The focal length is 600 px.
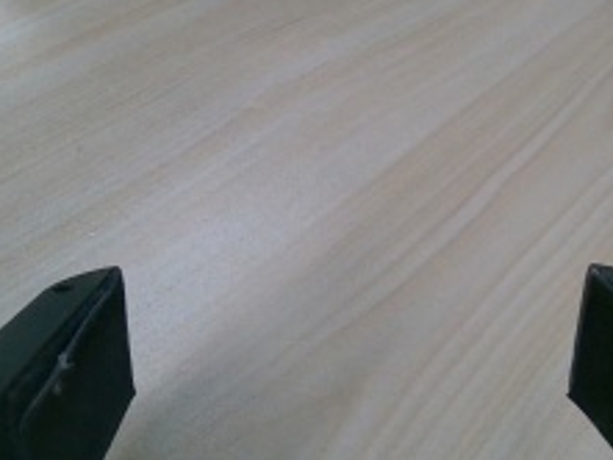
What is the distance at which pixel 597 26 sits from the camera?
0.24 metres

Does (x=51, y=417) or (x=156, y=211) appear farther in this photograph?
(x=156, y=211)

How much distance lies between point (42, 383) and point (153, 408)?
64mm

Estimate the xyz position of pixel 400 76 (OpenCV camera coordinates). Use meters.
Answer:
(0.030, -0.049, 0.198)

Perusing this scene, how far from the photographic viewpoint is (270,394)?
0.14m

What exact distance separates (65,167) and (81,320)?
0.266 feet

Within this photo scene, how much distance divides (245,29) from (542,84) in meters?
0.10

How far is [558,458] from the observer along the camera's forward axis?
0.486 feet

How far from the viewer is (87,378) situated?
0.263 ft

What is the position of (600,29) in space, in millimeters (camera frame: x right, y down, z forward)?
(113, -78, 239)

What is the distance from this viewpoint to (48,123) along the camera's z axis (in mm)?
156

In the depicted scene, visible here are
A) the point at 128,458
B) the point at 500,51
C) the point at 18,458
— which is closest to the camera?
the point at 18,458

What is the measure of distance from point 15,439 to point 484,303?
0.13 meters

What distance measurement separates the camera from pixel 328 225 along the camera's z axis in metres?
0.16

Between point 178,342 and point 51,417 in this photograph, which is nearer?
point 51,417

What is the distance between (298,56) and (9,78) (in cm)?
8.3

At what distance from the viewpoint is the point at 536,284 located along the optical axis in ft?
0.56

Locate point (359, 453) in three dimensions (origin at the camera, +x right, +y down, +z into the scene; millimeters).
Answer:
(12, 51, 136)

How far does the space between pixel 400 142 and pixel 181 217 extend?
7.2cm

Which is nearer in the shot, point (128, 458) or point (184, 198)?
point (128, 458)

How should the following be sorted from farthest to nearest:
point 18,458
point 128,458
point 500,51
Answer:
point 500,51 → point 128,458 → point 18,458

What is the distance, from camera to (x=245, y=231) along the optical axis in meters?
0.16

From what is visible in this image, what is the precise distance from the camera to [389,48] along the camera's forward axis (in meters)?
0.20
